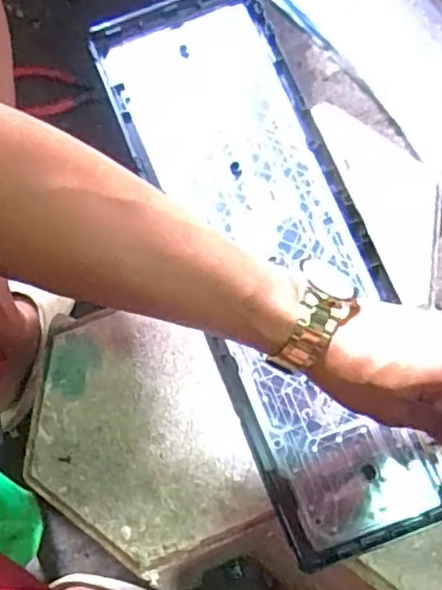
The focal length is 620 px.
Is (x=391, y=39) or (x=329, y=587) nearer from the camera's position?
(x=329, y=587)

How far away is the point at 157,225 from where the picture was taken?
0.333 m

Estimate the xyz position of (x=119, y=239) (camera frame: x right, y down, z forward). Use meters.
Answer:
(-0.053, -0.028, 0.327)

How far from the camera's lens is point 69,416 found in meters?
0.454

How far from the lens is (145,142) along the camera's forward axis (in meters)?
0.523

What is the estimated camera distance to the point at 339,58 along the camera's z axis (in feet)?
2.769

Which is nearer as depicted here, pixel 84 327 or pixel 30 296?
pixel 84 327

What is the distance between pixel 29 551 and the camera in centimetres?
60.9

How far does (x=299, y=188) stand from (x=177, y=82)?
0.135 m

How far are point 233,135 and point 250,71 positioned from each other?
5.7 centimetres

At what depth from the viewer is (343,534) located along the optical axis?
0.428 metres

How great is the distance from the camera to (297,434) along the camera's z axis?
1.498ft

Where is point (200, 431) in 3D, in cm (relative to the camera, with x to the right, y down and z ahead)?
(-1.5, 10.3, 45.7)

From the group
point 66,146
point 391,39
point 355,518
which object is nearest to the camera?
point 66,146

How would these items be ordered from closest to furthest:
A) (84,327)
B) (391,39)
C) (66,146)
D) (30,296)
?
(66,146) → (84,327) → (30,296) → (391,39)

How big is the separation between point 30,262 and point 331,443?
0.254 metres

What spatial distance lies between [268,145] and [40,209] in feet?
0.861

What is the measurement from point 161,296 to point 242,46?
0.289m

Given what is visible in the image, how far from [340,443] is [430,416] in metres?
0.100

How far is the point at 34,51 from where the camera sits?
810mm

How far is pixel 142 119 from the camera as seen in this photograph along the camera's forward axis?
0.530 m

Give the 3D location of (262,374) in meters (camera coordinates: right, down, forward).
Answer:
(0.030, 0.061, 0.468)

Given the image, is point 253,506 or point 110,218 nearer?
point 110,218
